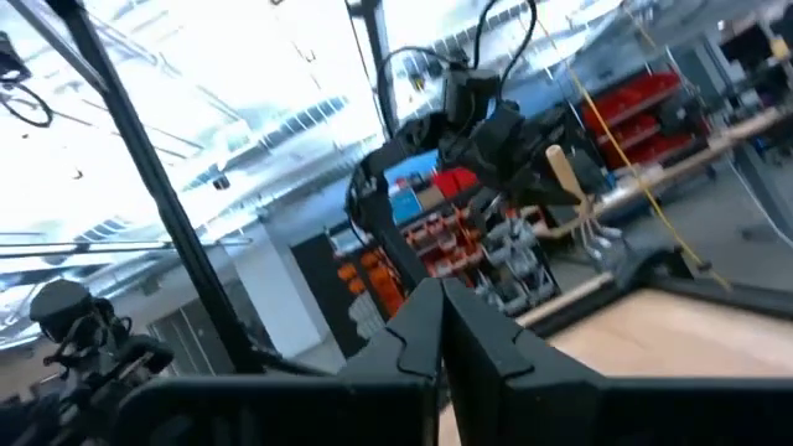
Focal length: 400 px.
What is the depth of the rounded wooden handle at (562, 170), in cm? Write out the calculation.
Real size ≈ 6.4 cm
Edge pixels: (551, 147), (574, 193)
Size in the image = √((574 - 551)² + (193 - 147)²) = 51 px
Distance = focal length · real size / size in the image = 400 · 6.4 / 51 = 50.2 cm
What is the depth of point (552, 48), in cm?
549.3
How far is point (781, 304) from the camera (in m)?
0.467
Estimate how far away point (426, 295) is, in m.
0.090
